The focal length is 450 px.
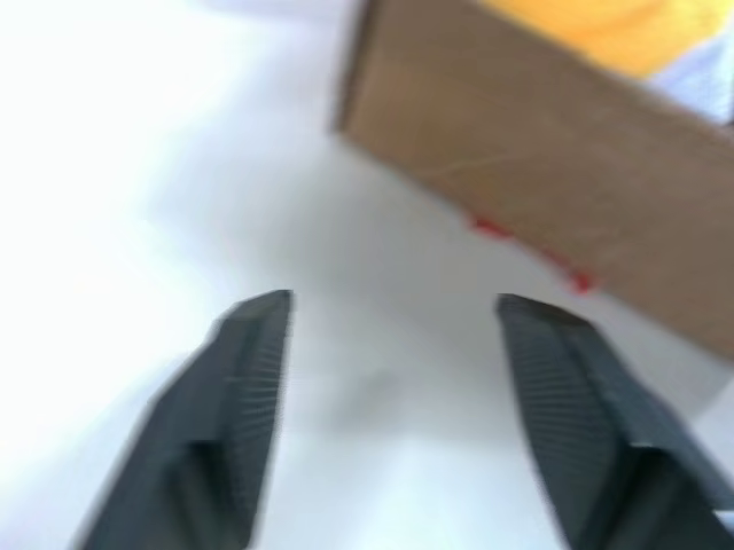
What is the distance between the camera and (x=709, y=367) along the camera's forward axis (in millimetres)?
150

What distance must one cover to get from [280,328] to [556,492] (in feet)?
0.19

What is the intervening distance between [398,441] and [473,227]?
0.07 m

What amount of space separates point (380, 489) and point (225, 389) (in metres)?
0.06

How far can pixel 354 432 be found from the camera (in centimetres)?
11.2

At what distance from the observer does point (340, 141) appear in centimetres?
15.1

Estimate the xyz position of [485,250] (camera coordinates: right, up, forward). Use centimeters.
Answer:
(3.8, 0.8, 14.5)

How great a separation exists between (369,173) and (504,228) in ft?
0.16

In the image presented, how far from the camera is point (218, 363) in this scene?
71 mm

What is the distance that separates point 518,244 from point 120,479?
129mm

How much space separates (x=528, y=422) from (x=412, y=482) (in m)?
0.04

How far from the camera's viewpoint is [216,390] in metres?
0.07

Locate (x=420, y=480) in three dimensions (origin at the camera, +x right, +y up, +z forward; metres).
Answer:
(0.013, -0.051, 0.111)

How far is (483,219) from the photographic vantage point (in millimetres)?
151

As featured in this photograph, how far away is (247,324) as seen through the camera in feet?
0.26

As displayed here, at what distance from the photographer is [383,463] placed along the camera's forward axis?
0.363 ft

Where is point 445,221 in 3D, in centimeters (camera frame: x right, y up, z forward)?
(2.6, 1.8, 14.7)

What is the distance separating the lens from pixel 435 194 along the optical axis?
152 millimetres
